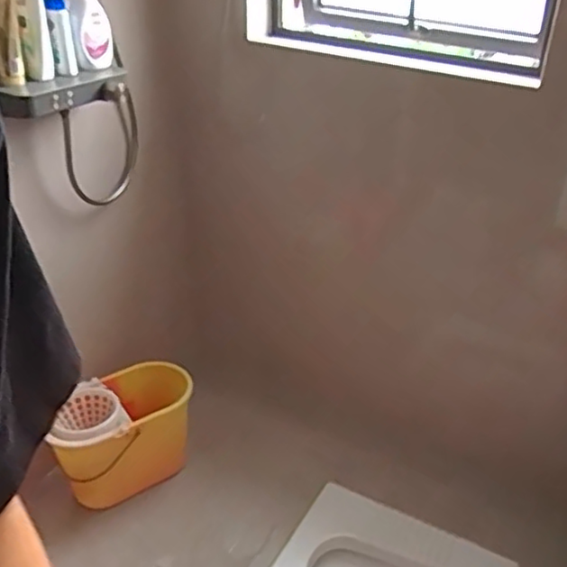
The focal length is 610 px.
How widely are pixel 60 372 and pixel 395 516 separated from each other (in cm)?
149.9

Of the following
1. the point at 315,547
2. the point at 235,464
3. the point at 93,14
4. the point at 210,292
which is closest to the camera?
the point at 93,14

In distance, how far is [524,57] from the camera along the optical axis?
4.721ft

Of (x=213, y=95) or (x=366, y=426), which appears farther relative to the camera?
(x=366, y=426)

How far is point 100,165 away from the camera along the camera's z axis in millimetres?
1610

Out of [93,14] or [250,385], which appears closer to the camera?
[93,14]

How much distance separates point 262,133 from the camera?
178.4cm

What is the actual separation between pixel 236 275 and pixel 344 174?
0.520 meters

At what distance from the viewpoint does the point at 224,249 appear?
2.048m

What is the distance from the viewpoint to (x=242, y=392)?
2.072m

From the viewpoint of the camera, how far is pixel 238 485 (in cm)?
183.5

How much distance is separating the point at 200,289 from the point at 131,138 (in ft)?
1.906

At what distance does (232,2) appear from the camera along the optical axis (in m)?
1.632

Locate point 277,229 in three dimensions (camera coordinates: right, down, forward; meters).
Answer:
(-0.018, -0.179, 2.040)

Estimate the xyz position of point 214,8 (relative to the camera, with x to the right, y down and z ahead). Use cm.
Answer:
(-18.0, -73.0, 166.5)

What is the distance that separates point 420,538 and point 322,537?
0.274 metres

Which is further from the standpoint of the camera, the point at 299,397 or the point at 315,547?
the point at 299,397

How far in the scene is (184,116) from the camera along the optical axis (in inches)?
72.69

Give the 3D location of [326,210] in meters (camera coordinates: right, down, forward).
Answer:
(0.148, -0.244, 2.047)

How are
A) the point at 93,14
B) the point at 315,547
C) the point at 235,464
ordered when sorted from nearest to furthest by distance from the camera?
the point at 93,14, the point at 315,547, the point at 235,464

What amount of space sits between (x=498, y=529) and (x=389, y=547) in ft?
1.090

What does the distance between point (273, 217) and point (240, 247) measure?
160 millimetres

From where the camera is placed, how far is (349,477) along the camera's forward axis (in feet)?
6.559
